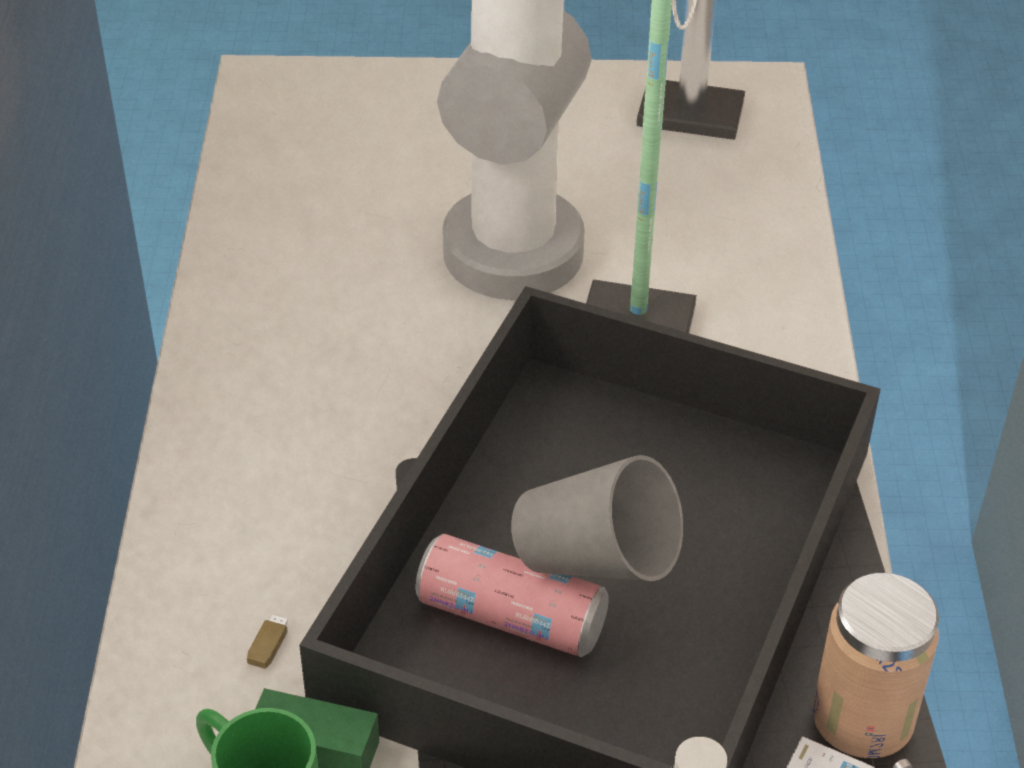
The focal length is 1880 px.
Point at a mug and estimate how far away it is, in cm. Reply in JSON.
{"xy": [257, 739], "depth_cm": 125.8}
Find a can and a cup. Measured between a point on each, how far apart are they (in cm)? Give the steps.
Can: at (511, 595), depth ≈ 134.3 cm
Cup: at (583, 523), depth ≈ 127.8 cm
Difference in the image plane ≈ 7.5 cm
Depth difference = 134.3 − 127.8 = 6.5 cm
Distance = √(difference in the image plane² + depth difference²) = √(7.5² + 6.5²) = 9.9 cm
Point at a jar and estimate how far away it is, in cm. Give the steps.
Position in the image: (876, 665)
Opposite edges: (824, 652), (927, 678)
Size in the image = √((927 − 824)² + (678 − 652)²) = 106 px
True size ≈ 6.9 cm
Distance = focal length × true size / size in the image = 1880 × 6.9 / 106 = 122.4 cm
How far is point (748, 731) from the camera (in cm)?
126.8
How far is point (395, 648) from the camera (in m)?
1.368
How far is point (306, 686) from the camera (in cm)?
131.2
